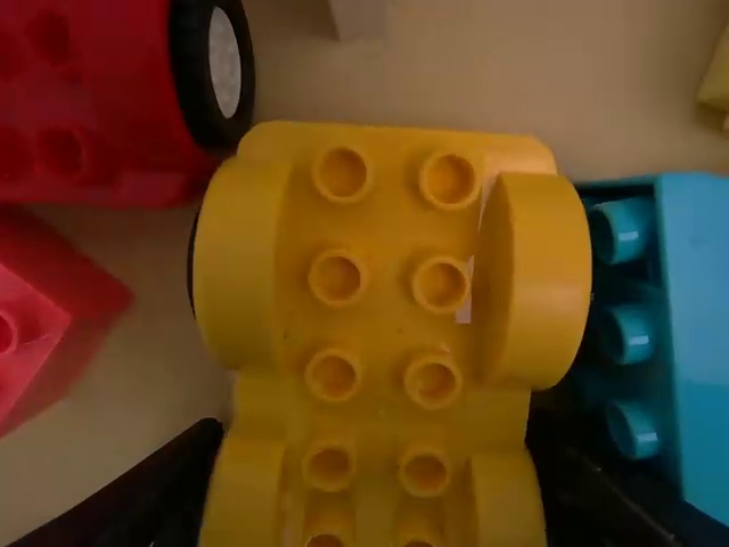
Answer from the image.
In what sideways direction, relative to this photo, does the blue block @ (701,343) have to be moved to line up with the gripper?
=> left
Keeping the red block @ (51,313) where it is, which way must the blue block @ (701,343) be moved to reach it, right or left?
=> left
